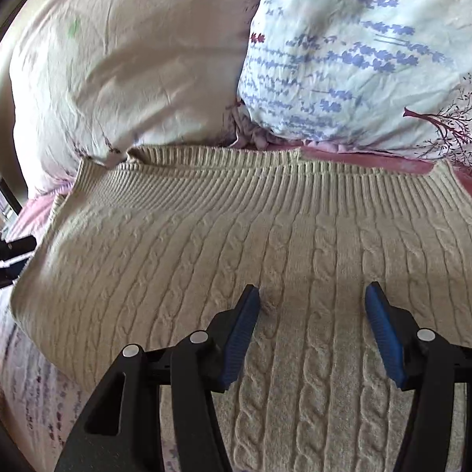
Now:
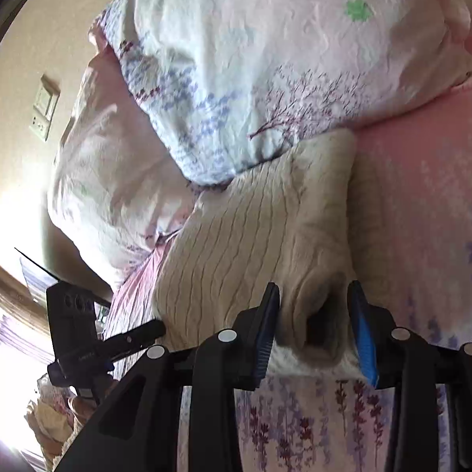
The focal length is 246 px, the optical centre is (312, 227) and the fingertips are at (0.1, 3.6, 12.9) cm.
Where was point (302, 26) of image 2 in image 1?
out of view
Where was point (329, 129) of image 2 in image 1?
out of view
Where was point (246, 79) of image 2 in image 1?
[466, 58]
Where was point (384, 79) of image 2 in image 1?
out of view
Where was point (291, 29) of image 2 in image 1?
out of view
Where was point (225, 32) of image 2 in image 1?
out of view
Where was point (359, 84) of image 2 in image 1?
out of view
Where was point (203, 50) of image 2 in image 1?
out of view
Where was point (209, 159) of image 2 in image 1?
[314, 94]
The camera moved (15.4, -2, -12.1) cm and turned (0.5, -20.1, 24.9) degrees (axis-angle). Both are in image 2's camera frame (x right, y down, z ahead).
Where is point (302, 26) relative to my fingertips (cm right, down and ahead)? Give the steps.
In image 1: out of view, so can't triangulate
Depth by eye ≈ 16.5 cm
Right of the camera ≈ -0.9 cm
Down from the camera ≈ -18.0 cm
Offset = (right, down, depth) − fingertips = (-0.9, -18.0, 16.5) − (0.1, 3.6, 12.9) = (-1.0, -21.6, 3.6) cm
Would closing now pinch that exact spot? no
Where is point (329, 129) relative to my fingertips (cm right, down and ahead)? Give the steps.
In image 1: out of view, so can't triangulate
Depth by eye ≈ 25.3 cm
Right of the camera ≈ 1.9 cm
Down from the camera ≈ -10.6 cm
Offset = (right, down, depth) − fingertips = (1.9, -10.6, 25.3) − (0.1, 3.6, 12.9) = (1.8, -14.2, 12.4) cm
Would closing now pinch that exact spot? no
